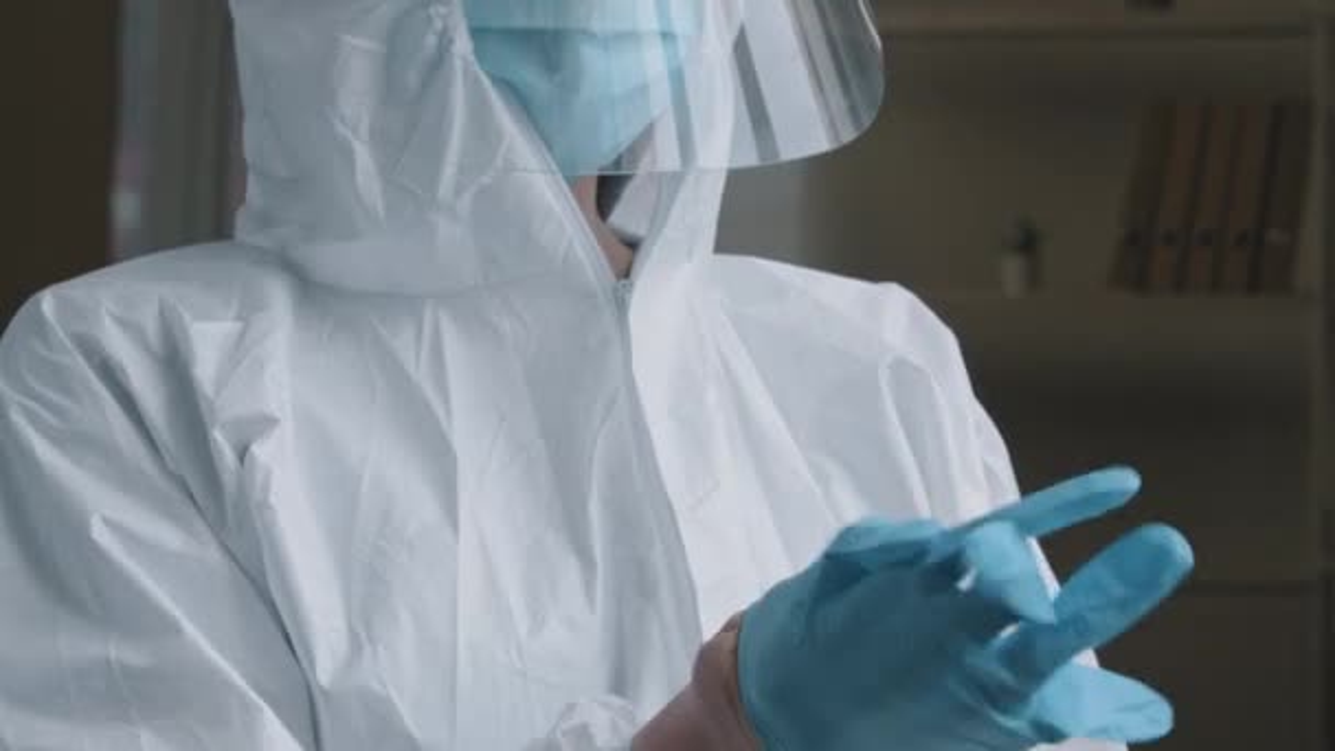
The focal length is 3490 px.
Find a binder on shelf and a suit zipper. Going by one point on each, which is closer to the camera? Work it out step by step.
Binder on shelf: pixel (1178, 196), depth ≈ 497.8 cm
Suit zipper: pixel (653, 460), depth ≈ 279.7 cm
Comparison: 279.7 < 497.8
Closer to the camera: suit zipper
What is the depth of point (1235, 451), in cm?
530.0
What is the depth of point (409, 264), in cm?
282.3
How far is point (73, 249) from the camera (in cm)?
630.6
